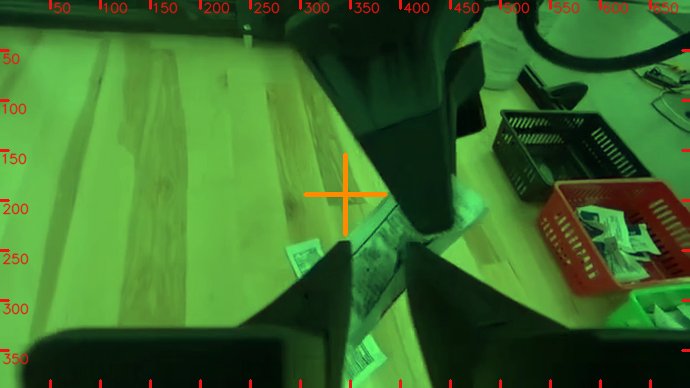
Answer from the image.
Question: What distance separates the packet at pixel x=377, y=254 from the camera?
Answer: 11.0 centimetres

